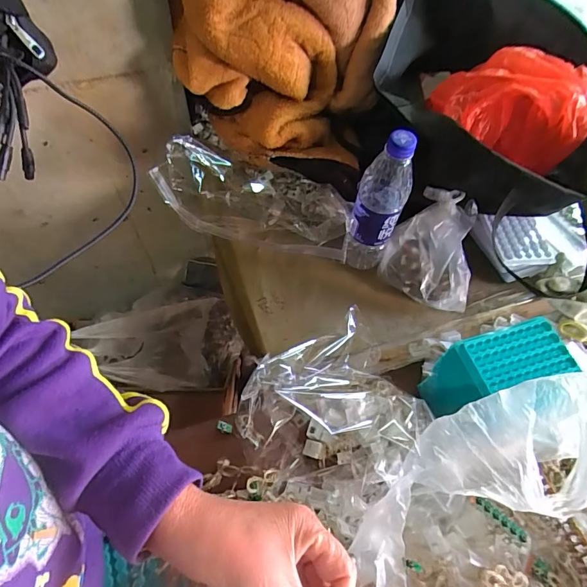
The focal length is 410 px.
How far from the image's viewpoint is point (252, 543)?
0.792 ft

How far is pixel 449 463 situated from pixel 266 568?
7.96 inches

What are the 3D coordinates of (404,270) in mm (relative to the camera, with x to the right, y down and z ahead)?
(174, -36, 647)

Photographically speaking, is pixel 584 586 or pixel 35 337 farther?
pixel 584 586

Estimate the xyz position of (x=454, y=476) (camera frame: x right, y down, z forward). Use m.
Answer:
(0.143, 0.163, 0.366)

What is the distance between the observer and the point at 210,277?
1046 millimetres

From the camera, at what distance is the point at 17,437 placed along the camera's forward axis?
0.25 meters

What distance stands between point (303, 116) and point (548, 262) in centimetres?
44.8

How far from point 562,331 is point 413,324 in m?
0.25

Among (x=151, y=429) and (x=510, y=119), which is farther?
(x=510, y=119)

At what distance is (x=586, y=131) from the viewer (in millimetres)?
558

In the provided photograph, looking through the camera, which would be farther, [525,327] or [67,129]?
[67,129]

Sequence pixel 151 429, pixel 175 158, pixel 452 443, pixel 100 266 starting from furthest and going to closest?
pixel 100 266, pixel 175 158, pixel 452 443, pixel 151 429

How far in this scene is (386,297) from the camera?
2.054ft

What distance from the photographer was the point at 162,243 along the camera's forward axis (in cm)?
92.6

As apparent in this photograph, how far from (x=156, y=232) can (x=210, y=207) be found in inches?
13.60

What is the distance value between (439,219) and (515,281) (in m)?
0.17

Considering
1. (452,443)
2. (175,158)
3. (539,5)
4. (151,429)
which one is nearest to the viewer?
(151,429)

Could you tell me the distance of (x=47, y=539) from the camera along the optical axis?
237mm

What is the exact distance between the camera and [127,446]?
0.27 m

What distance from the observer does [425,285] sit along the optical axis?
2.008 ft

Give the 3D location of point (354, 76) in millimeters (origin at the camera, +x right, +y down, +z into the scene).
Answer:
(99, -354, 670)

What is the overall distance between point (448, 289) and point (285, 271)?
249mm
